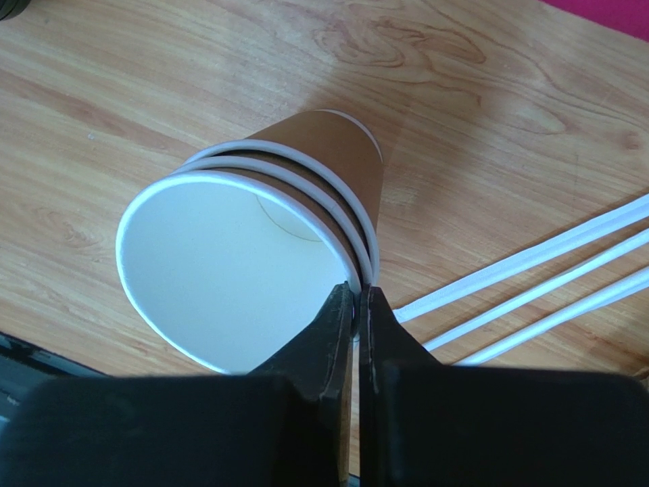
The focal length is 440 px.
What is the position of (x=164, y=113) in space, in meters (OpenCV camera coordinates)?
(-0.092, -0.075, 0.258)

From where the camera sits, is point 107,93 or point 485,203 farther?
point 107,93

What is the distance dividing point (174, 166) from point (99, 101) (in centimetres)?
5.6

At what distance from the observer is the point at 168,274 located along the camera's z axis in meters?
0.172

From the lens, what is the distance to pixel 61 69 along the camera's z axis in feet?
0.856

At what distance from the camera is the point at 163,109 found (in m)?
0.257

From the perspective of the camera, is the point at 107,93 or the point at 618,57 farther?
the point at 107,93

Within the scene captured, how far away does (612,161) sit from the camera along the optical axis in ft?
0.666

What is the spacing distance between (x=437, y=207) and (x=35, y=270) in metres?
0.330

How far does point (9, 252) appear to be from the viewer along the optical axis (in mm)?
368

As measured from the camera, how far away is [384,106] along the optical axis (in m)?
0.220

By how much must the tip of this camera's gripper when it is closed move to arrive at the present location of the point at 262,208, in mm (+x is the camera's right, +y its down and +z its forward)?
(-38, -32, 50)

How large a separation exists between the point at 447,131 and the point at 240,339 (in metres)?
0.141

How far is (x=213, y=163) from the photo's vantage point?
0.469 feet

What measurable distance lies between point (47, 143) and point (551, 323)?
342 mm

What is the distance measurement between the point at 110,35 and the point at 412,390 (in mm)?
271

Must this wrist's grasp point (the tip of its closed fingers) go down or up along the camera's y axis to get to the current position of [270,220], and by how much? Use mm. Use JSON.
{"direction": "up", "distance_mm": 27}

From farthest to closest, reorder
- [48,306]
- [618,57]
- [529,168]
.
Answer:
[48,306] > [529,168] > [618,57]

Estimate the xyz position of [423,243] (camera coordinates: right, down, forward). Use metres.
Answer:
(0.060, 0.000, 0.258)

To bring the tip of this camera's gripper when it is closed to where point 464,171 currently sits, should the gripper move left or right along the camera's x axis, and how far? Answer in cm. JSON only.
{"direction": "right", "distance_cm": 6.4}

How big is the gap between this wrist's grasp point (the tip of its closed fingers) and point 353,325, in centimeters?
3.5

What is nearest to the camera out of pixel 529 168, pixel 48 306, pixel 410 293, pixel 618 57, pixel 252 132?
pixel 618 57

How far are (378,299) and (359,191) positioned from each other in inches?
1.89

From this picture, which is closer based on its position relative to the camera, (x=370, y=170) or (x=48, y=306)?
(x=370, y=170)

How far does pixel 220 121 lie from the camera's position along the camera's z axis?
25.1 centimetres

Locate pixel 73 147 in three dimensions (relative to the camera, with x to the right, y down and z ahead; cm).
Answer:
(-16.1, -6.2, 29.0)

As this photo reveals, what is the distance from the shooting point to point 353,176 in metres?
0.161
